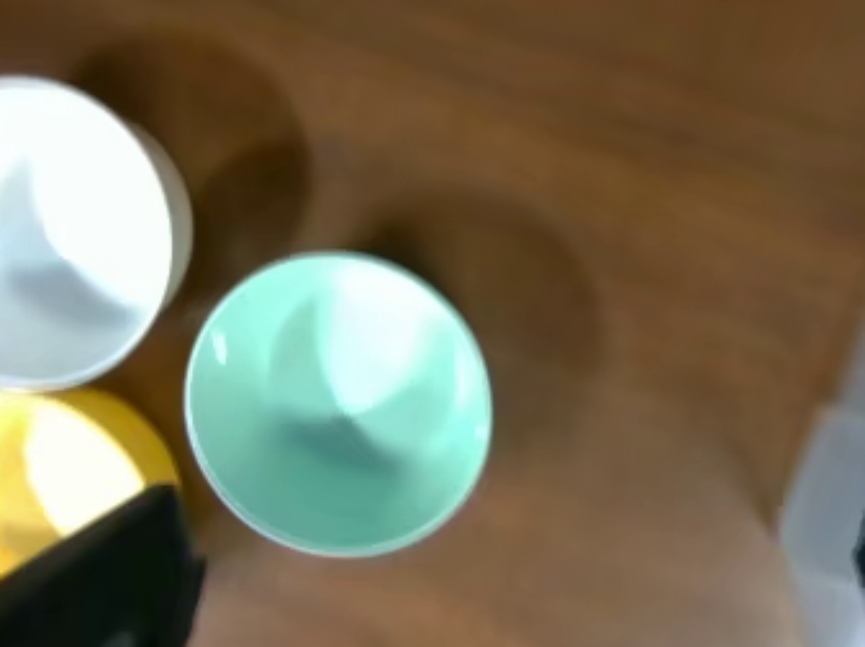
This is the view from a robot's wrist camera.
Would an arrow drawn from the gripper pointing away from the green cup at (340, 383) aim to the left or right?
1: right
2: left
1: right
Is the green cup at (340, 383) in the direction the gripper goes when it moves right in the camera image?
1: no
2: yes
1: no
